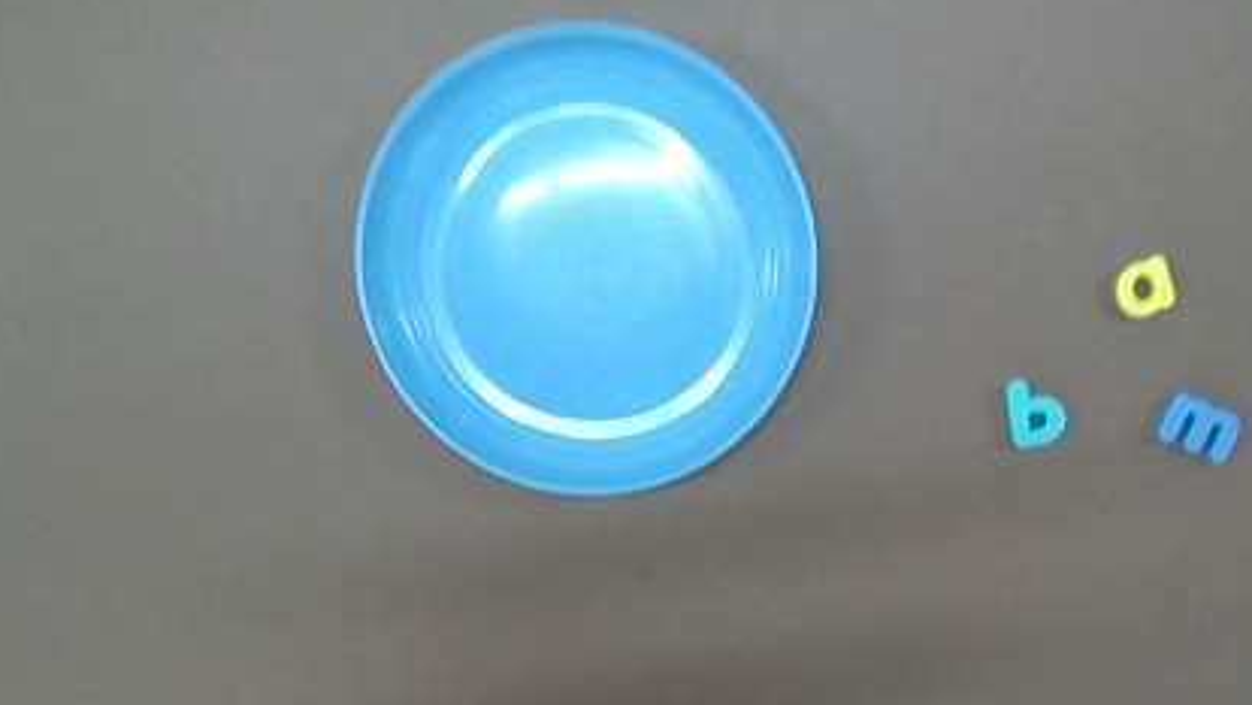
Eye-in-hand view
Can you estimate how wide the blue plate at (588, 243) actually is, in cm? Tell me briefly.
From the image, the width of the blue plate at (588, 243) is estimated at 20 centimeters.
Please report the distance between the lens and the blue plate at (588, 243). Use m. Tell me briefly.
From the viewpoint of this photo, the blue plate at (588, 243) is 0.52 meters away.
